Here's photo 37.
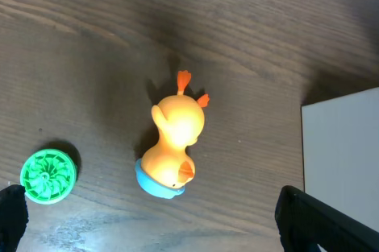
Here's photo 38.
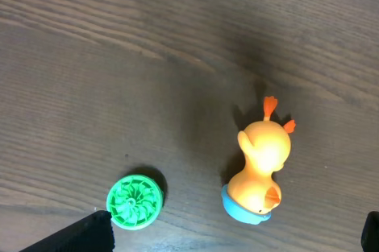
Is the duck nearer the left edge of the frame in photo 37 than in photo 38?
Yes.

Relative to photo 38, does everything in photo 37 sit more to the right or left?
Left.

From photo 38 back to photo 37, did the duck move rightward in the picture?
No.

